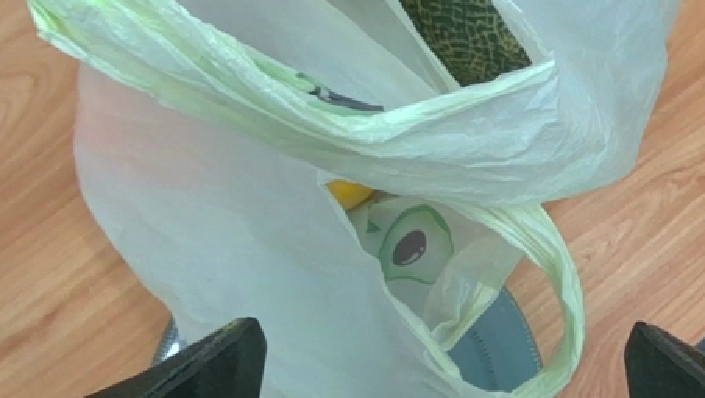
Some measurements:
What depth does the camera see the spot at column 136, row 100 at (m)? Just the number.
0.327
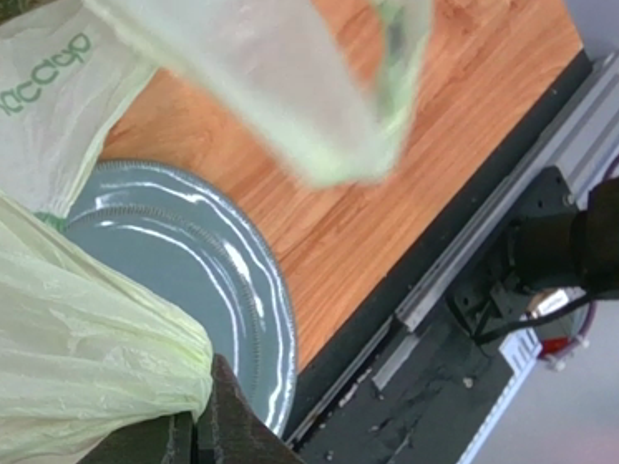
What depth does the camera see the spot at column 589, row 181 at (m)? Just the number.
0.750
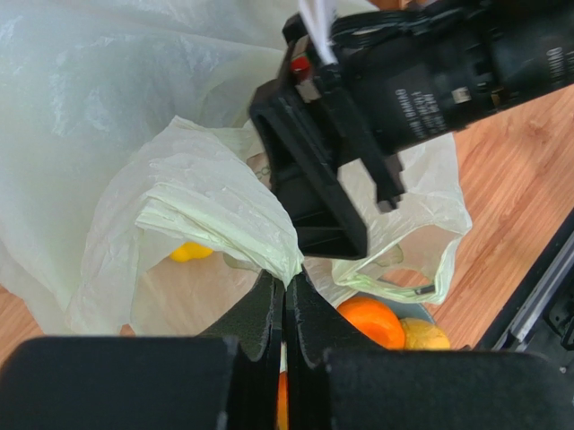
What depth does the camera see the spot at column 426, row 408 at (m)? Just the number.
0.030
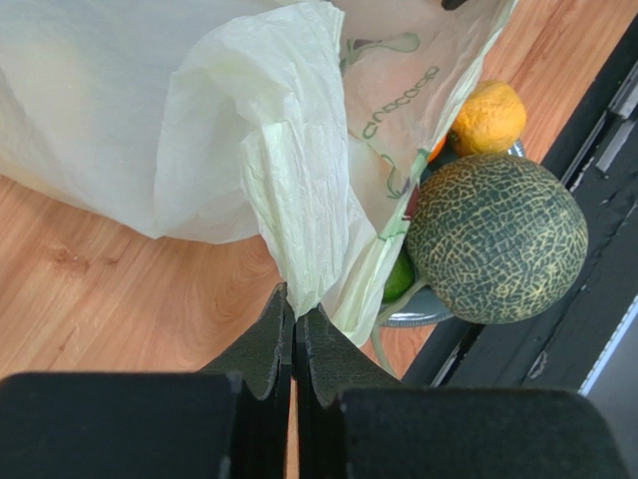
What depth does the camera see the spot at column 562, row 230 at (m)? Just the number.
0.258
